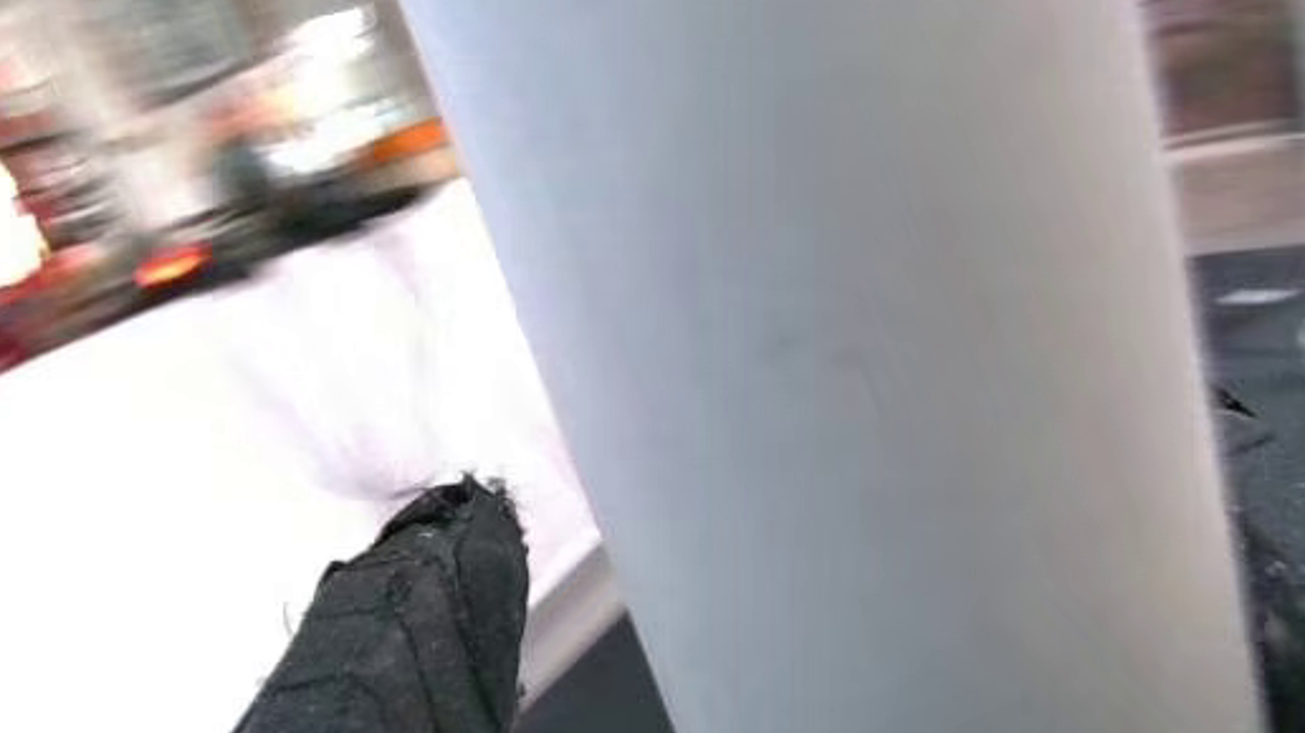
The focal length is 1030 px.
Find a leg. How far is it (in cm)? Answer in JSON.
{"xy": [851, 408], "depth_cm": 5.5}
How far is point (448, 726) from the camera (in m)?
0.08
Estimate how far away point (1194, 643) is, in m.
0.06
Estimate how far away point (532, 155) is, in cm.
5.6
